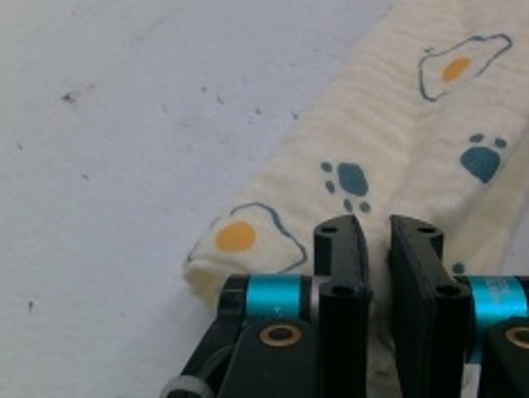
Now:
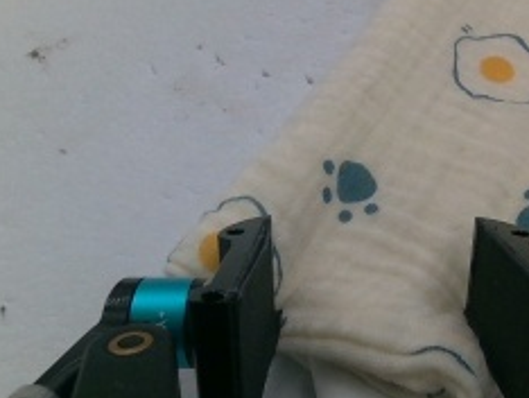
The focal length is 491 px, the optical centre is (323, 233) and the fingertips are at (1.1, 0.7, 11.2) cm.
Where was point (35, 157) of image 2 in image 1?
[63, 181]
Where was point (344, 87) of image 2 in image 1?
[329, 110]
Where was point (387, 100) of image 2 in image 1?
[367, 119]
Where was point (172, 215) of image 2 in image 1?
[173, 229]
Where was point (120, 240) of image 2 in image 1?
[129, 249]
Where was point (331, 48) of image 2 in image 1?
[315, 89]
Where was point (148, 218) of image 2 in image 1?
[152, 230]
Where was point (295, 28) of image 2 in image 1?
[285, 72]
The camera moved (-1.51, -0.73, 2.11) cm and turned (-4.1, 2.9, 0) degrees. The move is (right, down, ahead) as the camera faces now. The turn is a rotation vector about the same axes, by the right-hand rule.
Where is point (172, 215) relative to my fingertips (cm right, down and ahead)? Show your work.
Match in image 1: (173, 229)
Lens distortion: small
Corrected for the turn = (173, 229) rotated by (4.1, -2.9, 0) degrees = (145, 193)
Parallax in x = 145 - 172 = -27 px
Pixels from centre = 145 - 323 = -178 px
Depth = (focal length × move right - pixels from centre × move ahead) / parallax = (491 × (-1.51) - (-178) × 2.11) / (-27) = (-741.41 - (-375.58)) / (-27) = -365.83 / (-27) = 13.5 cm
Right of the camera = (x - centre x) × depth / focal length = (172 - 323) × 13.5 / 491 = -4.2 cm
Down from the camera = (y - centre y) × depth / focal length = (215 - 233) × 13.5 / 491 = -0.5 cm
Offset = (right, down, depth) - fingertips = (-4.2, -0.5, 13.5) - (1.1, 0.7, 11.2) = (-5.3, -1.2, 2.3) cm
Would the fingertips close on that exact spot? no
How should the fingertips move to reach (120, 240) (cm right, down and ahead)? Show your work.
Match in image 1: (129, 249)
Lens distortion: small
Corrected for the turn = (129, 249) rotated by (4.1, -2.9, 0) degrees = (100, 214)
Parallax in y = 214 - 240 = -26 px
Pixels from centre = 214 - 233 = -19 px
Depth = (focal length × move down - pixels from centre × move ahead) / parallax = (491 × (-0.73) - (-19) × 2.11) / (-26) = (-358.43 - (-40.09)) / (-26) = -318.34 / (-26) = 12.2 cm
Right of the camera = (x - centre x) × depth / focal length = (120 - 323) × 12.2 / 491 = -5.0 cm
Down from the camera = (y - centre y) × depth / focal length = (240 - 233) × 12.2 / 491 = 0.2 cm
Offset = (right, down, depth) - fingertips = (-5.0, 0.2, 12.2) - (1.1, 0.7, 11.2) = (-6.1, -0.5, 1.0) cm
Would the fingertips close on that exact spot? no
